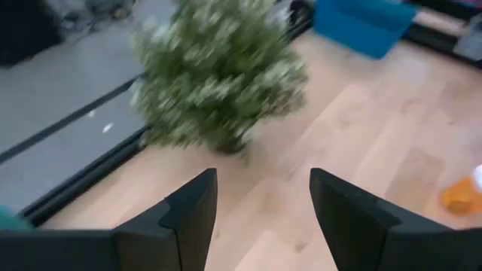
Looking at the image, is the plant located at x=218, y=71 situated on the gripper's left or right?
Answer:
left
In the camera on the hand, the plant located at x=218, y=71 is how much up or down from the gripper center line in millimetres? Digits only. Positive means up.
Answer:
37
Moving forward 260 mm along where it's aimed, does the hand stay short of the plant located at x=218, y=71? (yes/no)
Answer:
no
